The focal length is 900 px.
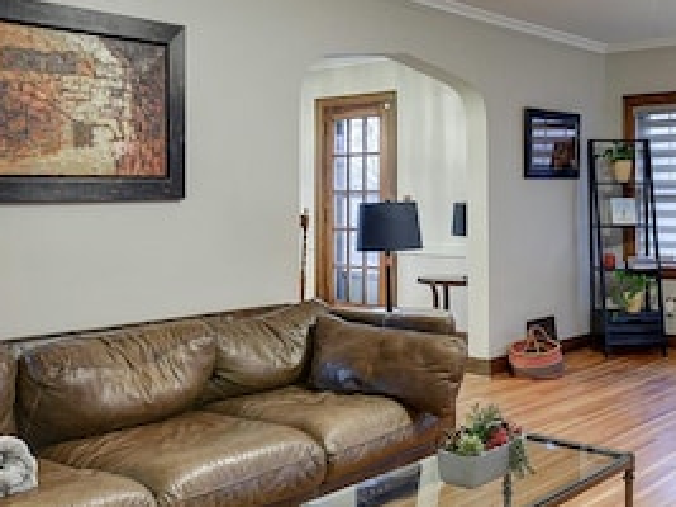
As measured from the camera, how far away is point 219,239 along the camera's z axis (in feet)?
14.7

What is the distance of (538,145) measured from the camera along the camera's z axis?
663 centimetres

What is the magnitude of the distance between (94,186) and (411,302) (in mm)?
4516

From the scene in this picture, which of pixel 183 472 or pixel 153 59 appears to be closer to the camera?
pixel 183 472

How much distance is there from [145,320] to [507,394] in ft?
8.51

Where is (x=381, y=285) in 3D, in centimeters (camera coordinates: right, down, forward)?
(41, 28, 829)

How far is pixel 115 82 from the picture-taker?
157 inches

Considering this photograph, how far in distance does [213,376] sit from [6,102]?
4.48 ft

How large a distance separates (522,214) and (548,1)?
1.62 meters

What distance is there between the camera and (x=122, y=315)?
4.10 metres

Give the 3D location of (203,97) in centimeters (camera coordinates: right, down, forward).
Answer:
(-62, -74, 436)

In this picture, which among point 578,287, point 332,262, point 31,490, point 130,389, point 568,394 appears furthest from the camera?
point 332,262

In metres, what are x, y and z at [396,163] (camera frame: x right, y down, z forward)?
(0.54, -0.81, 8.14)

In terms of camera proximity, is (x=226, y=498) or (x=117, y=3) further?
(x=117, y=3)

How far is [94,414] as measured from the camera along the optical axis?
3.53 metres

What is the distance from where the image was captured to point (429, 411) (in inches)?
154

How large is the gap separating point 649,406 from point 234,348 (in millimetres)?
2686

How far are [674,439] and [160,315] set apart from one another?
2656mm

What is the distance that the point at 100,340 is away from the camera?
372 centimetres

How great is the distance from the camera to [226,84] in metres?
4.45

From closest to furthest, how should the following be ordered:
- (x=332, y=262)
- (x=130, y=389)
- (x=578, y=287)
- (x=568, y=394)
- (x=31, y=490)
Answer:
(x=31, y=490)
(x=130, y=389)
(x=568, y=394)
(x=578, y=287)
(x=332, y=262)

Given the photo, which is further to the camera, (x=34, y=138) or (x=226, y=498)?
(x=34, y=138)

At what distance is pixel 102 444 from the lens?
336 cm
